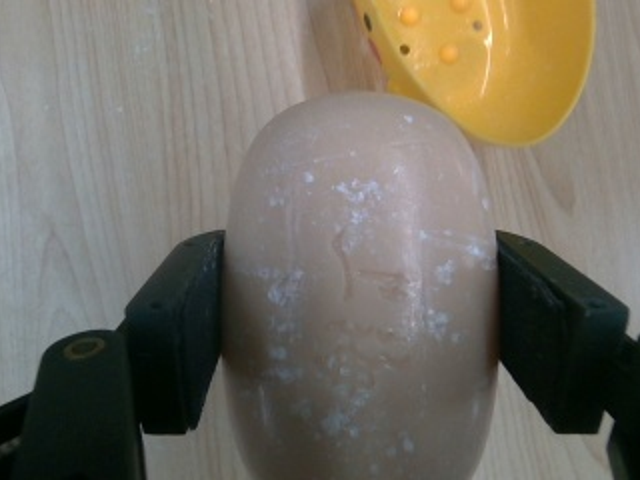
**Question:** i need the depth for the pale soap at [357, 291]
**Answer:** about 6.8 centimetres

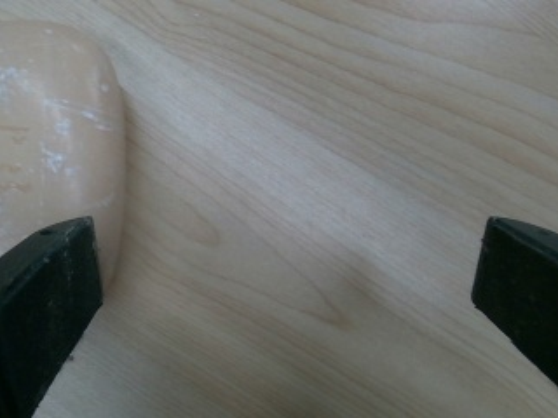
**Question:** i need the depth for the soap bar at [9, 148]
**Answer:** about 9.5 centimetres

